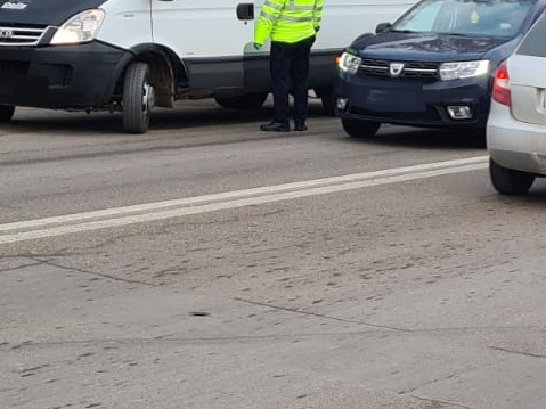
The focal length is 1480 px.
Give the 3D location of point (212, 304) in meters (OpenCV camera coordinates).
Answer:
(-0.31, 0.51, 7.54)

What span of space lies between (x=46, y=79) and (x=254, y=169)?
2.86m

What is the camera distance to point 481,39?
14.9 meters

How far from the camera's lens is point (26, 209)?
401 inches

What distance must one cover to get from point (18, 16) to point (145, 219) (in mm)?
5502

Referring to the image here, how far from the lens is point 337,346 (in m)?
6.83

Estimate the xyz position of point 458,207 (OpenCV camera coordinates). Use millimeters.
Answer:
(1393, 26, 11083)

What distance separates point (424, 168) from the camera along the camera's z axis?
523 inches

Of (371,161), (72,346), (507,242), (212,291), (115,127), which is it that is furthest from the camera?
(115,127)

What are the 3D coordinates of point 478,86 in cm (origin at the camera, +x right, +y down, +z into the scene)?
(198, -115, 1426)

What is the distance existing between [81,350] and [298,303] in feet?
4.74

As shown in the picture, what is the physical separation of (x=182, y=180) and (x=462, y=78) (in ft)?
11.9

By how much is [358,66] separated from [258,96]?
364cm

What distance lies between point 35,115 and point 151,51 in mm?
2630

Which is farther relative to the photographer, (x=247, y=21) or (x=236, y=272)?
(x=247, y=21)

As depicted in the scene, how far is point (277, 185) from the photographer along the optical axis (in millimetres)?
11876

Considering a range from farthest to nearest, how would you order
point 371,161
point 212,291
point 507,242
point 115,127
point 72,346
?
point 115,127 → point 371,161 → point 507,242 → point 212,291 → point 72,346

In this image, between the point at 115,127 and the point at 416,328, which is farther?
the point at 115,127

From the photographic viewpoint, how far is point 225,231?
31.7 ft

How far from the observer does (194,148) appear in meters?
14.4

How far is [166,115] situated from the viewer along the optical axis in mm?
18131

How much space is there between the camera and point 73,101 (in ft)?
48.2

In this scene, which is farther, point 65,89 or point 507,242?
point 65,89
